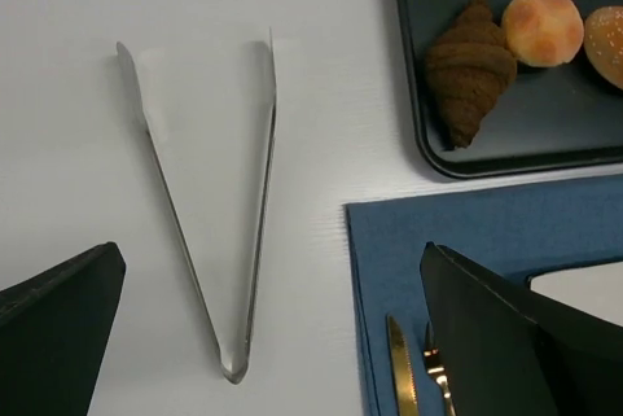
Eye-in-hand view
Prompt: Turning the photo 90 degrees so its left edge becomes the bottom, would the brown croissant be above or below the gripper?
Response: Above

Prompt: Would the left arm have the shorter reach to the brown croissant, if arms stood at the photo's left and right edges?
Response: No

